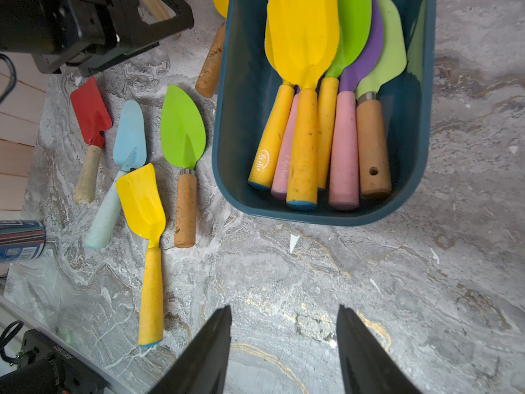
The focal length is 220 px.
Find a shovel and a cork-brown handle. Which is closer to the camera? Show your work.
Shovel: at (137, 189), depth ≈ 28.9 cm
Cork-brown handle: at (375, 184), depth ≈ 17.2 cm
Comparison: 17.2 < 28.9
Closer: cork-brown handle
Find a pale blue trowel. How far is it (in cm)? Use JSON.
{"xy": [131, 151], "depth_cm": 31.7}
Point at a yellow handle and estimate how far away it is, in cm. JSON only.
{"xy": [150, 320], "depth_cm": 25.3}
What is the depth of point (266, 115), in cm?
24.5
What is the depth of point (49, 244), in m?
0.383
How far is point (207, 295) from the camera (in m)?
0.260
